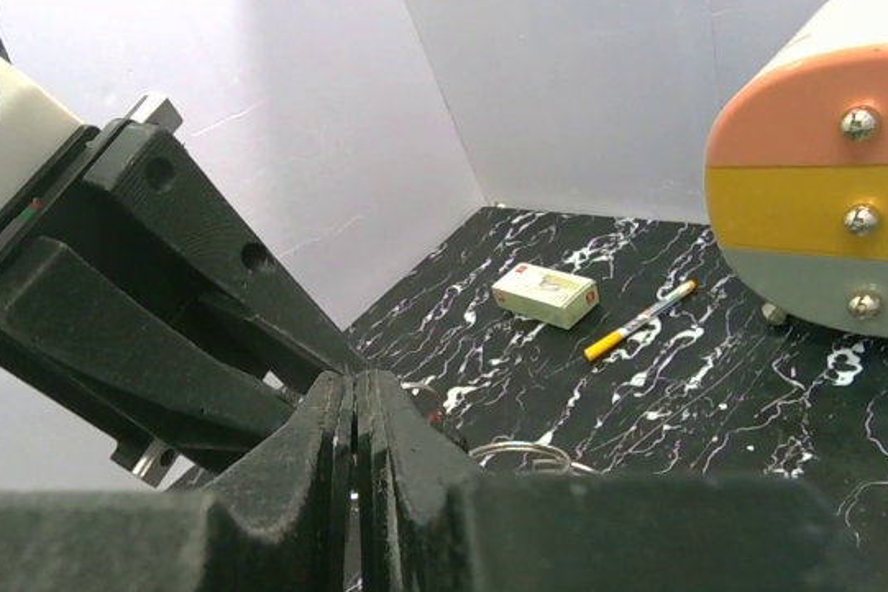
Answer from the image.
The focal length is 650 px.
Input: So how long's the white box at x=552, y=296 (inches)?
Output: 4.5 inches
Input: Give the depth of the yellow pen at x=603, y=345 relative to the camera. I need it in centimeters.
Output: 65.0 centimeters
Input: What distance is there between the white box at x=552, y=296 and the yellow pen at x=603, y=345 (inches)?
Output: 3.3 inches
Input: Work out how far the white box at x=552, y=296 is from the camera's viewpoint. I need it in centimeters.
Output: 70.8 centimeters
